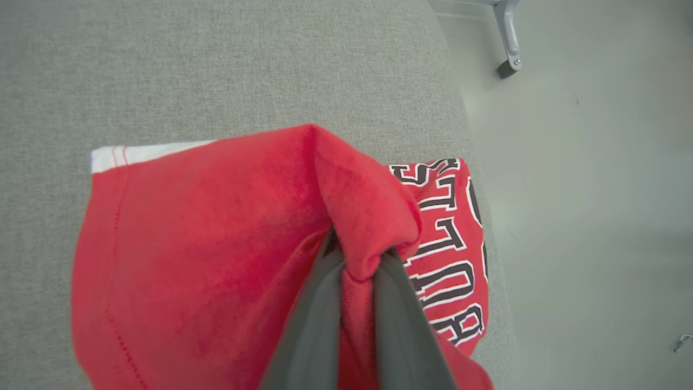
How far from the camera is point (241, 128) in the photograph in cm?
19.0

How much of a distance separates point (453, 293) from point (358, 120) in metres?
0.156

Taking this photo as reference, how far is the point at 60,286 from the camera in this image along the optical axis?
142 millimetres

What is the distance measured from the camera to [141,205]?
0.160 metres

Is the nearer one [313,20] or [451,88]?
[313,20]

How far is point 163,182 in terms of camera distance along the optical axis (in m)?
0.164

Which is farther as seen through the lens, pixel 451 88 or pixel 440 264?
pixel 451 88

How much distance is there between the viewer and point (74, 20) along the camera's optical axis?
168 mm

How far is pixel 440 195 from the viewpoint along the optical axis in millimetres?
209

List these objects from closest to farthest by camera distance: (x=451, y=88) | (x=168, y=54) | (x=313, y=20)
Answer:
(x=168, y=54), (x=313, y=20), (x=451, y=88)

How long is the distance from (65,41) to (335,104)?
19.0 cm

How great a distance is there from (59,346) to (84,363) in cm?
2.0

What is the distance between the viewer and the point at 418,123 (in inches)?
9.77

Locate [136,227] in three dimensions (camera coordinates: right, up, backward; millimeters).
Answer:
(-124, -19, -154)

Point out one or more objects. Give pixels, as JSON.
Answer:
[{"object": "red garment", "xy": [206, 243]}]

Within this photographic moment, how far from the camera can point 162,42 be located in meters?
0.184

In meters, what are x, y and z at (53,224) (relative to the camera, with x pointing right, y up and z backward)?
(-0.170, -0.016, -0.145)

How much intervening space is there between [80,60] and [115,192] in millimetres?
93
